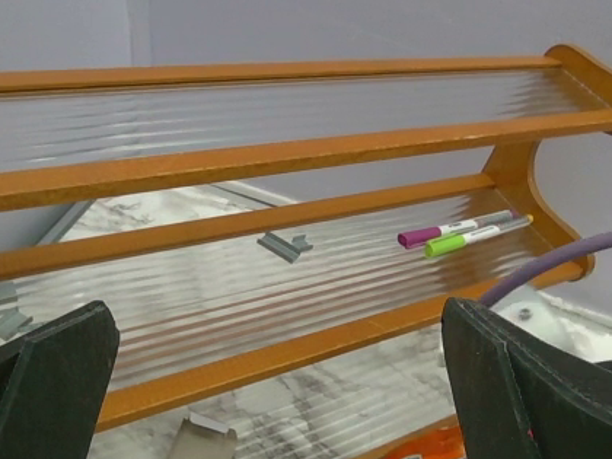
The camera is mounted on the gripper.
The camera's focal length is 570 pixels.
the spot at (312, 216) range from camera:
48.0 cm
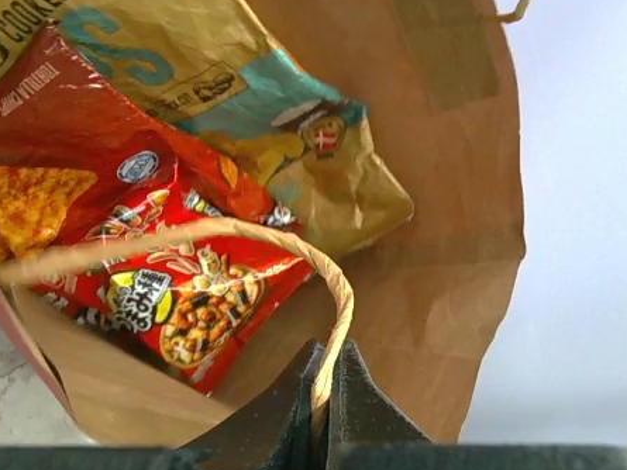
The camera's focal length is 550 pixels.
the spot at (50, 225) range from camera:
29.2 cm
